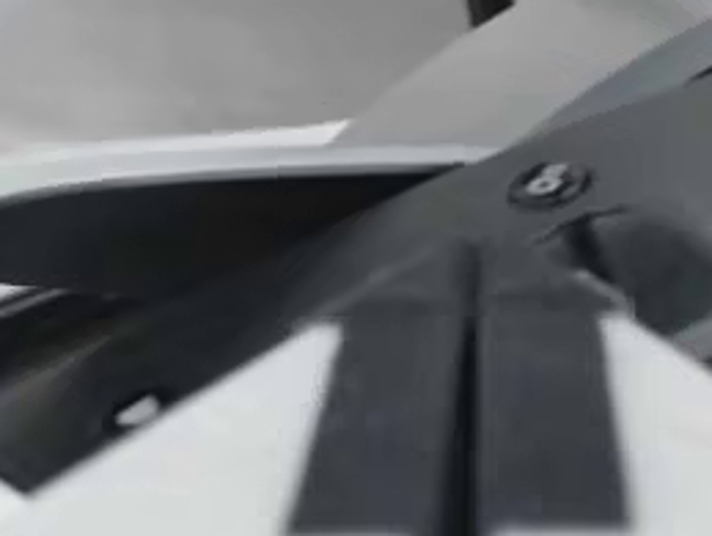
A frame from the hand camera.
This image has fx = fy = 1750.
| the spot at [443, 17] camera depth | 0.837 m. |
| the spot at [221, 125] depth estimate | 0.900 m. |
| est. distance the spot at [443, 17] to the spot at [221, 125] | 0.135 m. |
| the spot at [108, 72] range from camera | 0.897 m. |
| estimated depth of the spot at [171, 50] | 0.882 m. |
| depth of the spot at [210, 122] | 0.901 m. |
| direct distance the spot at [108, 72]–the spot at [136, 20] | 0.036 m. |
